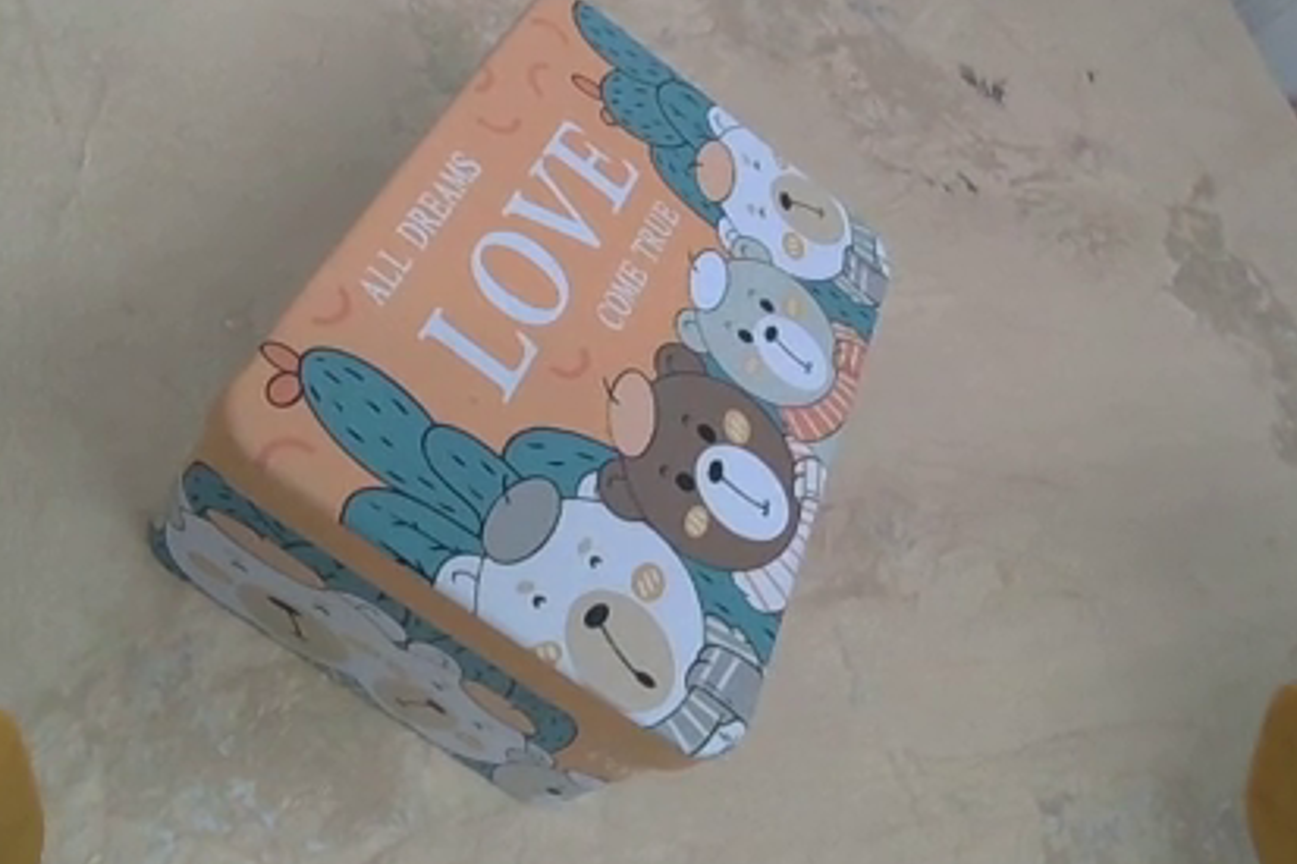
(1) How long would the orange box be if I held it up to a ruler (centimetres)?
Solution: 18.2 centimeters.
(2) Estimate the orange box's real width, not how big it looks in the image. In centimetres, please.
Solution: 12.7 centimeters.
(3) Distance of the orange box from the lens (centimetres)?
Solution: 25.7 centimeters.
